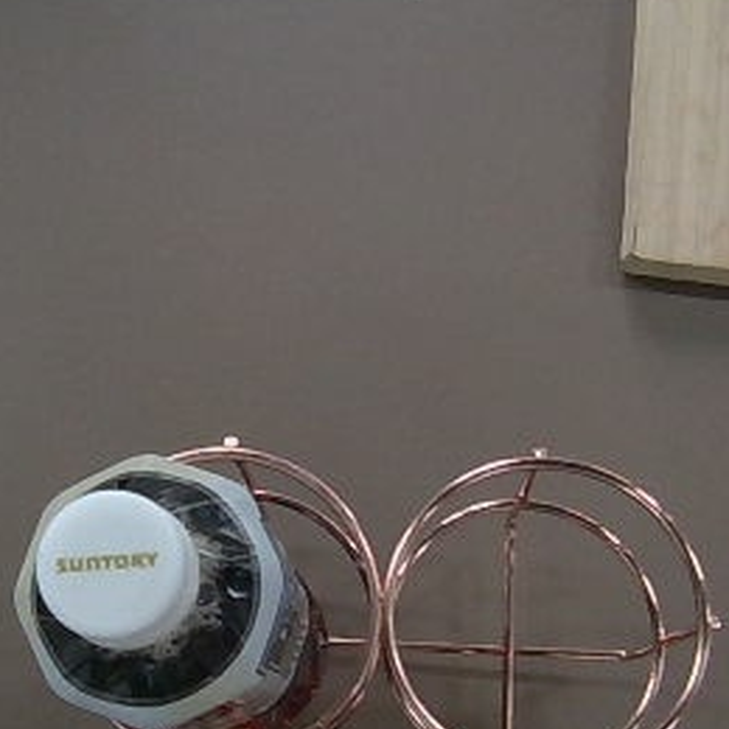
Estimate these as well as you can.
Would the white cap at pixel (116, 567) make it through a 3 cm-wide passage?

No

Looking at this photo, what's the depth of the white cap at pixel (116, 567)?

Somewhere near 0.308 m.

